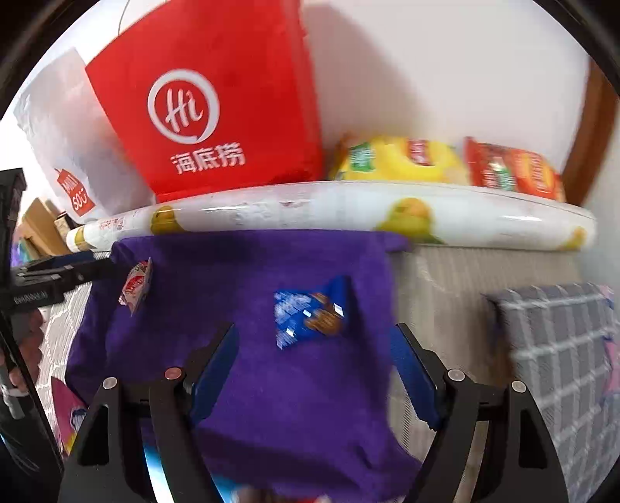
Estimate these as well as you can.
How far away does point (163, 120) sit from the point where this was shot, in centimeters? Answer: Somewhere near 17.1 centimeters.
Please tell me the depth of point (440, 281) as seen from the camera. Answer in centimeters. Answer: The camera is 20.7 centimeters from point (440, 281).
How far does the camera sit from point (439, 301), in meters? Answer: That's 0.196 meters.
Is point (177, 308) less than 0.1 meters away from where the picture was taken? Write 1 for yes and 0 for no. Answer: 0
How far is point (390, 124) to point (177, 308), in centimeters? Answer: ~34.6 centimeters
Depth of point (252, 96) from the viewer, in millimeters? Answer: The camera is 157 millimeters from point (252, 96).
